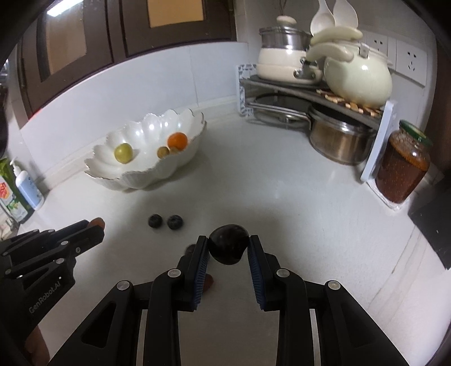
1. If the arm drove the camera straight at either of the round dark purple fruit located at (227,243) or the green fruit located at (124,151) at the same speed, which would leave less time to stop before impact?
the round dark purple fruit
2. If the photo were rotated 180 degrees, which side of the green fruit located at (124,151) would the round dark purple fruit located at (227,243) be on, right or left?
left
3. If the white scalloped bowl located at (146,135) swapped spots with whatever lies at the centre of the frame, would the white scalloped bowl located at (146,135) head left or right?
right
4. Starting from the centre of the picture, which direction leads toward the green fruit located at (124,151), right or left?
left
5. If both were identical tools, which would look larger to this wrist camera, the round dark purple fruit located at (227,243) or the green fruit located at (124,151)?
the round dark purple fruit
